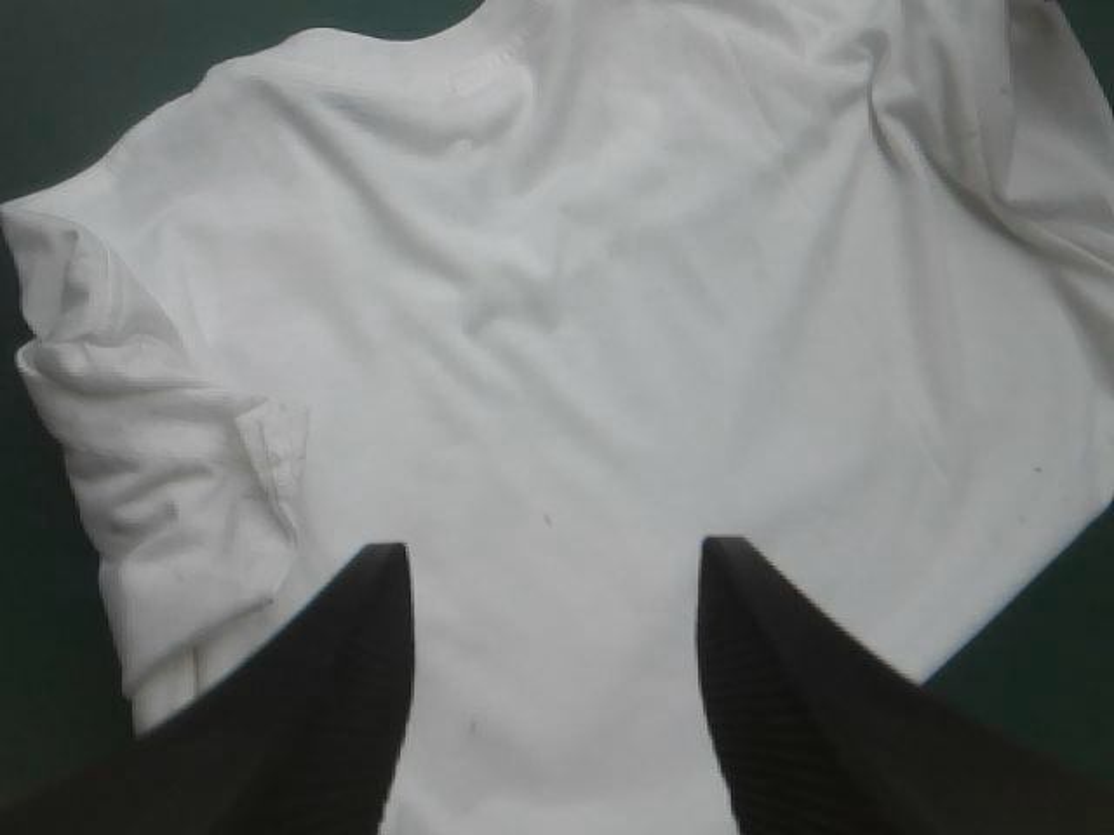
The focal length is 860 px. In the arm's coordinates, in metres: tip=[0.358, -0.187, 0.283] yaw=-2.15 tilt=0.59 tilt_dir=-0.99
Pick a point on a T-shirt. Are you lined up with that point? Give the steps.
T-shirt: at (543, 294)
Going straight down, the gripper lands at: (414, 558)
Gap right in the image ≈ 0.050 m
Gap up in the image ≈ 0.101 m
Image right, in the arm's axes = (cos(yaw), sin(yaw)) = (cos(-2.15), sin(-2.15)) = (-0.547, -0.837)
Image up, in the arm's axes = (-sin(yaw), cos(yaw)) = (0.837, -0.547)
Move = gap right * image right + gap up * image up = 0.050 * (-0.547, -0.837) + 0.101 * (0.837, -0.547) = (0.057, -0.097) m
Goal = tip + move = (0.358, -0.187) + (0.057, -0.097) = (0.415, -0.284) m
Distance to move = sqrt(0.057^2 + (-0.097)^2) = 0.113 m
Lined up (within 0.02 m)? 0.113 >= 0.02, so no
